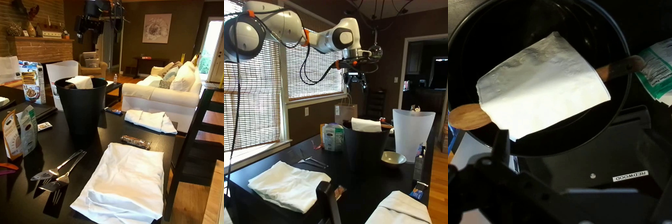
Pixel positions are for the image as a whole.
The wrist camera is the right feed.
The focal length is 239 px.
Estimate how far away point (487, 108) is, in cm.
34.5
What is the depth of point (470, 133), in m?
0.408
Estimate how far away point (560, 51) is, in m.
0.357
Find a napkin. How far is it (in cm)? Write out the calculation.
Location: (543, 88)
Opposite edges: (490, 118), (587, 62)
Size in pixels = √((587 - 490)² + (118 - 62)²) = 112 px
Real size ≈ 15.9 cm
Distance = focal length × real size / size in pixels = 239 × 15.9 / 112 = 33.9 cm
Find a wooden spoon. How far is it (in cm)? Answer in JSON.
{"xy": [469, 116], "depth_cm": 36.9}
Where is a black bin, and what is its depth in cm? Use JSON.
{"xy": [475, 46], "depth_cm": 41.3}
